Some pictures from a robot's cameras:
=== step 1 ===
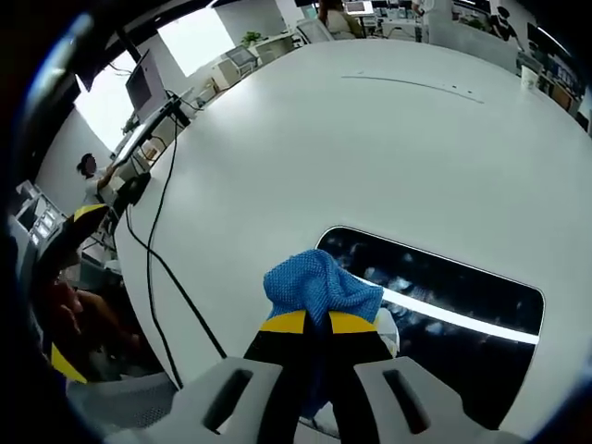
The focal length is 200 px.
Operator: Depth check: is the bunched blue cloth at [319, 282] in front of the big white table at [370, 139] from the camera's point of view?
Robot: Yes.
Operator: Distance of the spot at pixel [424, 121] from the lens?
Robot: The depth is 196 mm.
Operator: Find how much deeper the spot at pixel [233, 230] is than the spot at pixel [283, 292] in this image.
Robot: The spot at pixel [233, 230] is farther by 83 mm.
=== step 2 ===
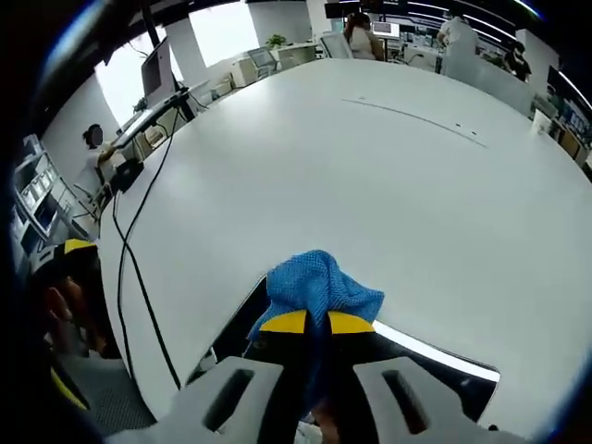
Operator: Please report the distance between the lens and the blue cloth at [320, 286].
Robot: Its depth is about 112 mm.
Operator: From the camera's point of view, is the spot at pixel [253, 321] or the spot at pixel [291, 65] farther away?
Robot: The spot at pixel [291, 65], I'd say.
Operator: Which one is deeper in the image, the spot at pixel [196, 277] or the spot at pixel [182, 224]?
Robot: The spot at pixel [182, 224] is the farther one.
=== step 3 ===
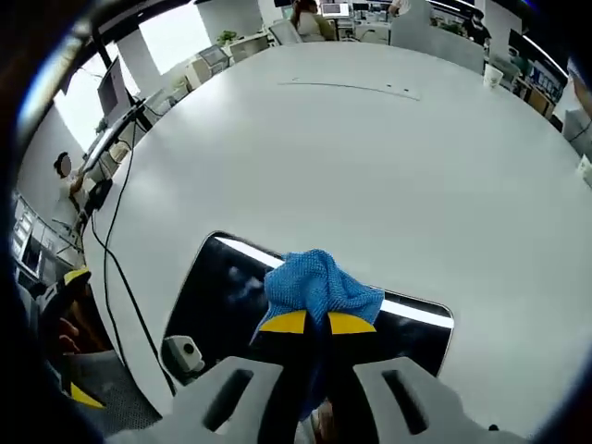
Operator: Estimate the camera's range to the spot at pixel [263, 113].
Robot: It's about 281 mm away.
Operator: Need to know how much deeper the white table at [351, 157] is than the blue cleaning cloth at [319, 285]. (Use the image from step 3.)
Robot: About 86 mm further away.
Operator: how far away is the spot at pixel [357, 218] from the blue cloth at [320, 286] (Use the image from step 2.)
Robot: Estimated: 84 mm.
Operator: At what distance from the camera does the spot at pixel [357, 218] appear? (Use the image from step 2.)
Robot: 174 mm.
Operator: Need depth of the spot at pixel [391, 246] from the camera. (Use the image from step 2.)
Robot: I'd estimate 153 mm.
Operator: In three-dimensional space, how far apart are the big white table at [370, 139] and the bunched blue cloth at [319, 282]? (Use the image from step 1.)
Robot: approx 175 mm
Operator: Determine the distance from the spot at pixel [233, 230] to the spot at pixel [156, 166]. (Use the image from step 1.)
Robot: Somewhere around 462 mm.
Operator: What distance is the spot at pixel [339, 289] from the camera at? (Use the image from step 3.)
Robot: 109 mm, roughly.
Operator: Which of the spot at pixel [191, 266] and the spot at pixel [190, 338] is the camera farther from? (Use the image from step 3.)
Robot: It's the spot at pixel [191, 266].
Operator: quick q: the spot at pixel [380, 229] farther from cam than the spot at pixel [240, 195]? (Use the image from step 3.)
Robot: No.
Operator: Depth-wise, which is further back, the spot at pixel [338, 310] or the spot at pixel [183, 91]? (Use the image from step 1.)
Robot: Farther: the spot at pixel [183, 91]
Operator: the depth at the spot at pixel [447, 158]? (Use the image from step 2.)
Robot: I'd say 202 mm.
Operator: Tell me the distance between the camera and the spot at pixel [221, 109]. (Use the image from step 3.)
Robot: 331 mm from the camera.
